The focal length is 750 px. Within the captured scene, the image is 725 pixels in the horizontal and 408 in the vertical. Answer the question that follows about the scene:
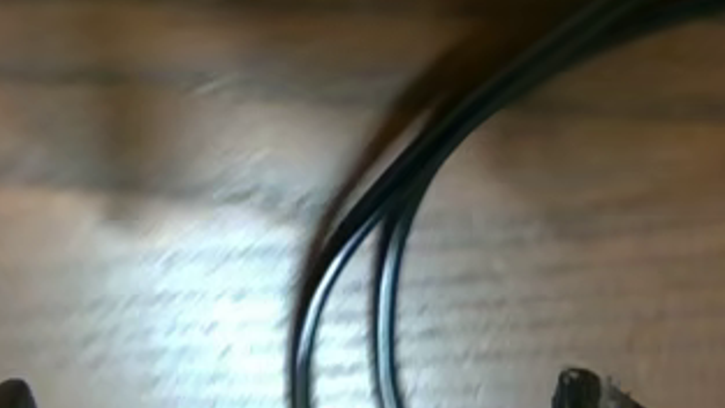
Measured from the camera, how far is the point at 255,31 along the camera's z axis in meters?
0.110

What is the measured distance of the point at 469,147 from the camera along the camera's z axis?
0.394ft

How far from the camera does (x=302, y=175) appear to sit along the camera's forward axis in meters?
0.120

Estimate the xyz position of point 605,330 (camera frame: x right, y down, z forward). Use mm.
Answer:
(41, 22, 135)

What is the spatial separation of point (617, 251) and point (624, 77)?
2.9 centimetres

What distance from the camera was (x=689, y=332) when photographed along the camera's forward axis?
13.6cm

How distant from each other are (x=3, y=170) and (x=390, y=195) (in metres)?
0.063

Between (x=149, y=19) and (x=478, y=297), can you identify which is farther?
(x=478, y=297)

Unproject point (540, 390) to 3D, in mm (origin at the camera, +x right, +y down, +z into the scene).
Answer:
(31, 33, 140)

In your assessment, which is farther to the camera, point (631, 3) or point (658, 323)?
point (658, 323)

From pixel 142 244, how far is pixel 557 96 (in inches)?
2.76

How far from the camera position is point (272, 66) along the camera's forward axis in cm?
11.3

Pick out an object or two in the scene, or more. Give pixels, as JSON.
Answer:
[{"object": "black cord", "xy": [568, 26]}]

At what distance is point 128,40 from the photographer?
0.109 meters

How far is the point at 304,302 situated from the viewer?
0.129 m

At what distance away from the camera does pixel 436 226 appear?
0.410ft

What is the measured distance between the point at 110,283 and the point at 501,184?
0.221 feet
